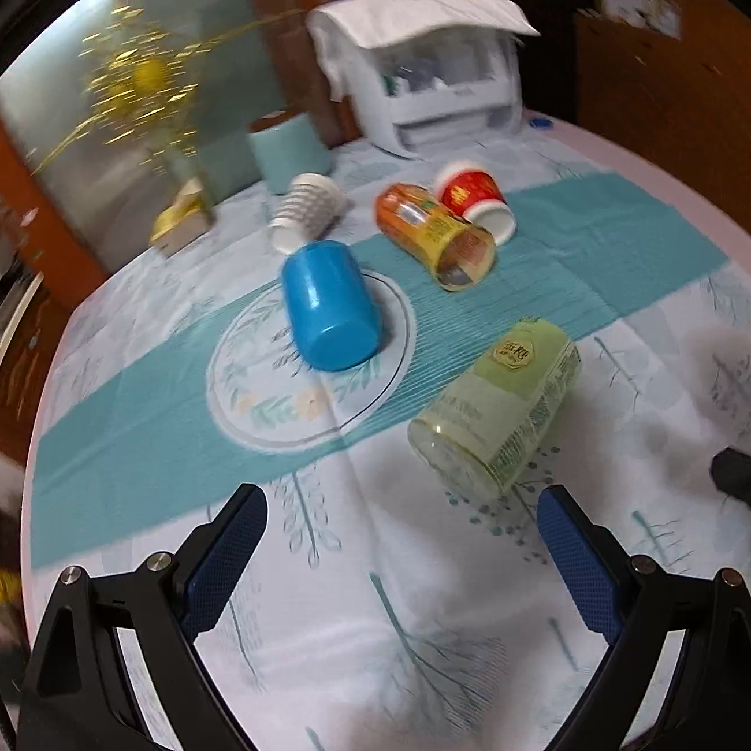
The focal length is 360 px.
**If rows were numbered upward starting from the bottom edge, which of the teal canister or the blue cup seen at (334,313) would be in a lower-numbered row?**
the blue cup

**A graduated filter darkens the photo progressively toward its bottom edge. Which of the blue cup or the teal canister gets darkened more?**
the blue cup

